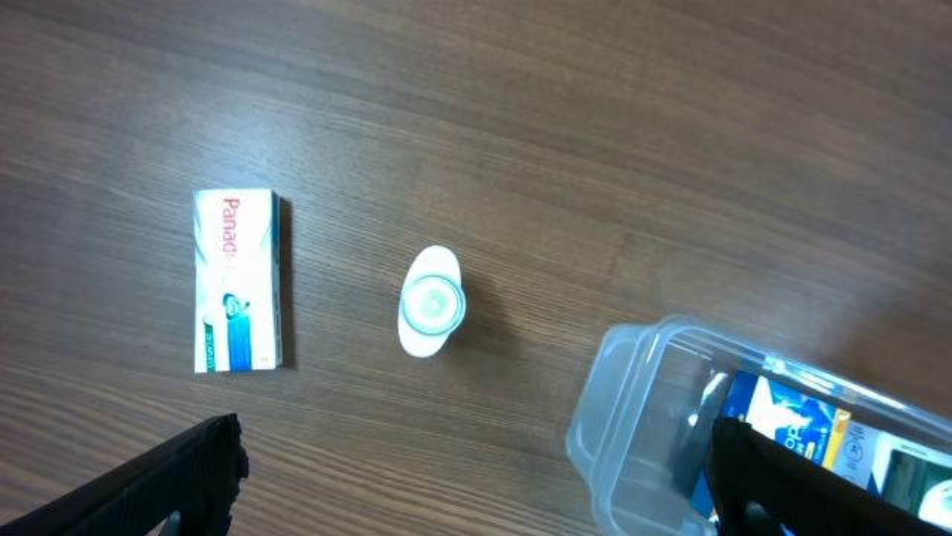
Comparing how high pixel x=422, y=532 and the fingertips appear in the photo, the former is lower.
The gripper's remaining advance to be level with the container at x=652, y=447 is 201 mm.
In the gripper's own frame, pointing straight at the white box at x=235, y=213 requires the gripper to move down.
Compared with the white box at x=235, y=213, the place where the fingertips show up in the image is lower.
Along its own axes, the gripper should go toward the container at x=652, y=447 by 134 mm right and 213 mm down.
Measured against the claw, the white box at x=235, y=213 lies left.
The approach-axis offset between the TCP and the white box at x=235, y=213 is 229 mm.
